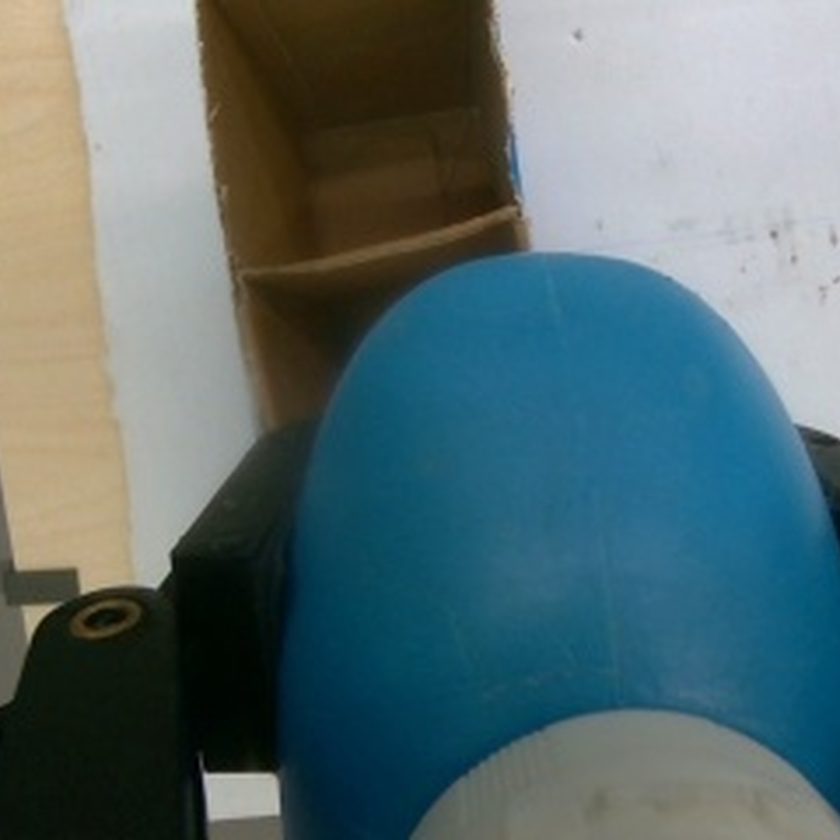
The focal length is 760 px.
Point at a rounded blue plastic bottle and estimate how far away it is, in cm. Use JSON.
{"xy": [568, 561], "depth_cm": 6.7}
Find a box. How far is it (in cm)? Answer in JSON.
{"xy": [358, 117], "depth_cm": 39.8}
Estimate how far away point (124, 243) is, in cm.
42.4
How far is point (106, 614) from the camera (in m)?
0.07
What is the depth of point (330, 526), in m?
0.08
